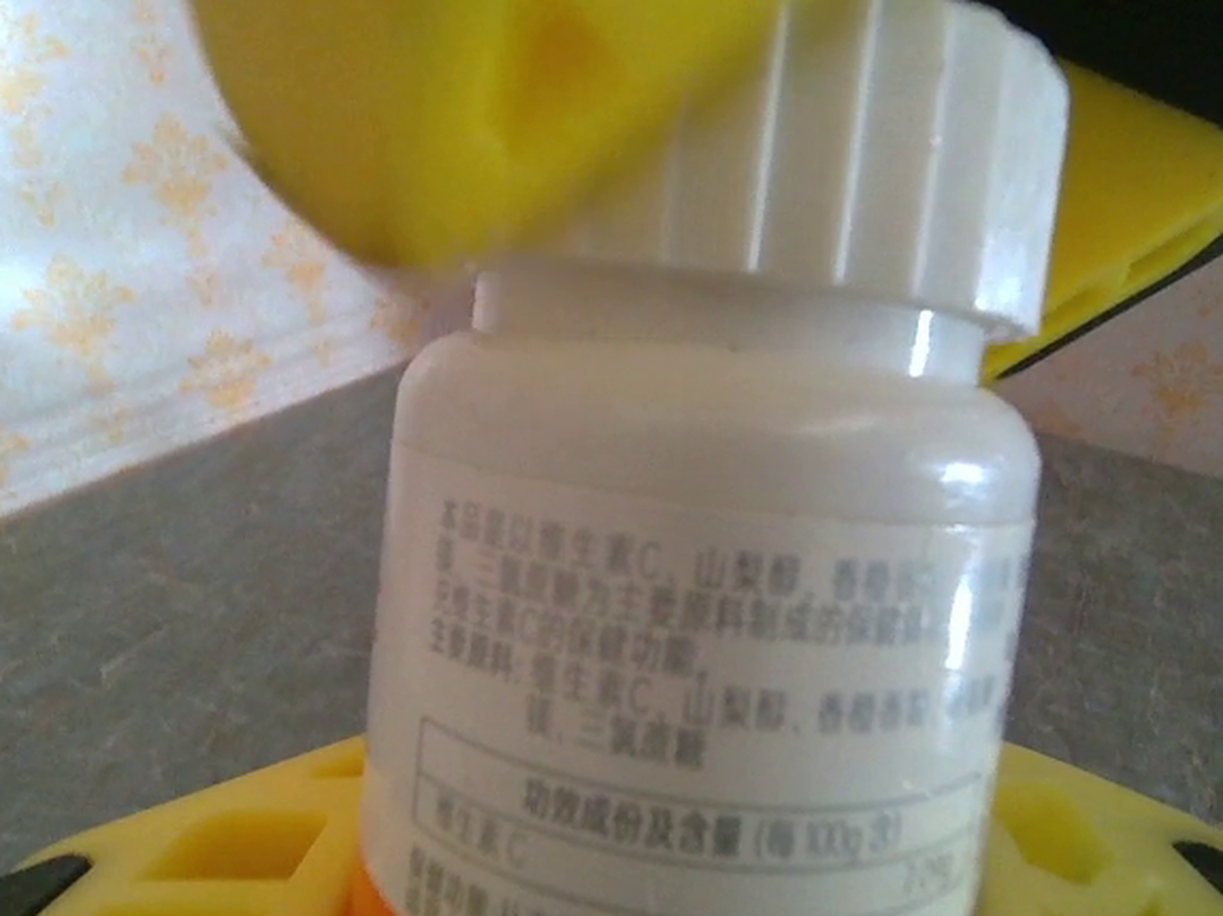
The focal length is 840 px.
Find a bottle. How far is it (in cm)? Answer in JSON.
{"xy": [712, 491], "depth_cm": 4.9}
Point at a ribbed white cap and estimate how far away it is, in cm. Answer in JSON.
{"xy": [883, 160], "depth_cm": 5.1}
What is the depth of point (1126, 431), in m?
0.58
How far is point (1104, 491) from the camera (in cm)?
48.7
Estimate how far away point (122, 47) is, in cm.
42.9
